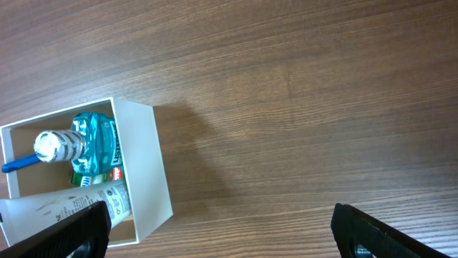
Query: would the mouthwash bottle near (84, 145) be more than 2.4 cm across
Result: Yes
